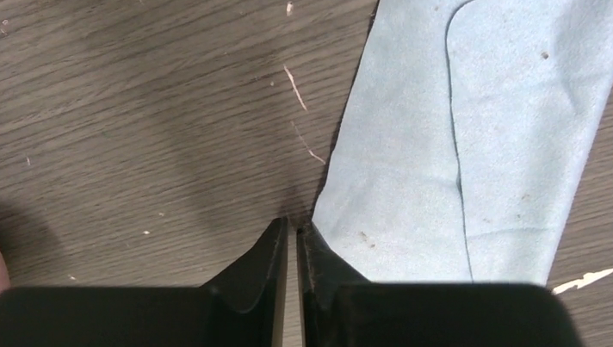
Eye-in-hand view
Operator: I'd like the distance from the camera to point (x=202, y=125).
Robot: Somewhere near 13.4 centimeters.
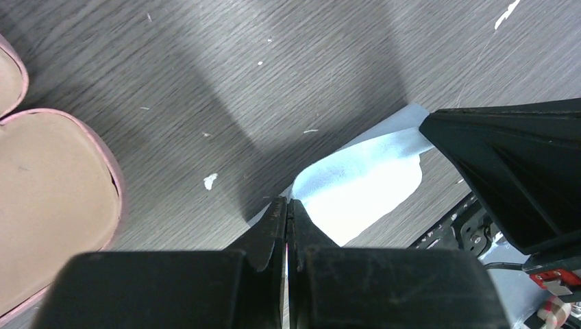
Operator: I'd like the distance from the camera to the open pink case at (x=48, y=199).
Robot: Somewhere near 12.3 centimeters.
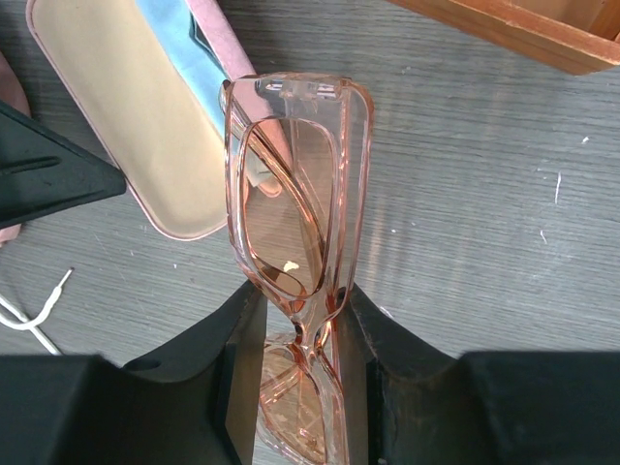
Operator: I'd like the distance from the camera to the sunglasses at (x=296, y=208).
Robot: Somewhere near 13.1 centimeters.
